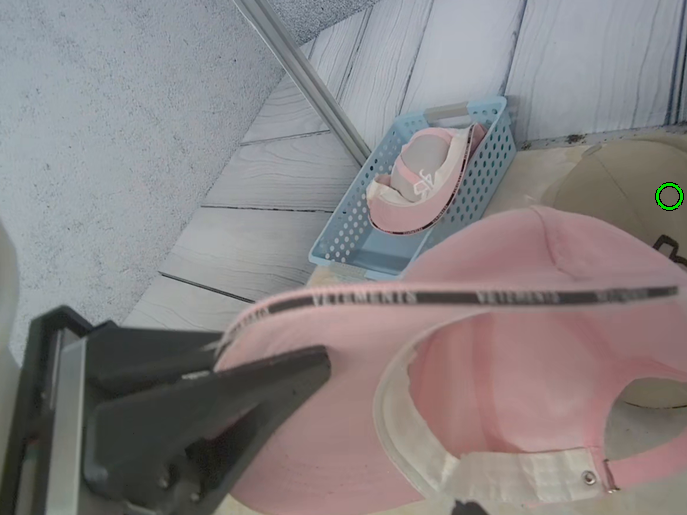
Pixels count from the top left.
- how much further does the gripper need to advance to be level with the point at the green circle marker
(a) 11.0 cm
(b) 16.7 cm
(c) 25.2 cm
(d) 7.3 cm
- c
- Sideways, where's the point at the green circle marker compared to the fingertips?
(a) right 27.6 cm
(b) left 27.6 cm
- a
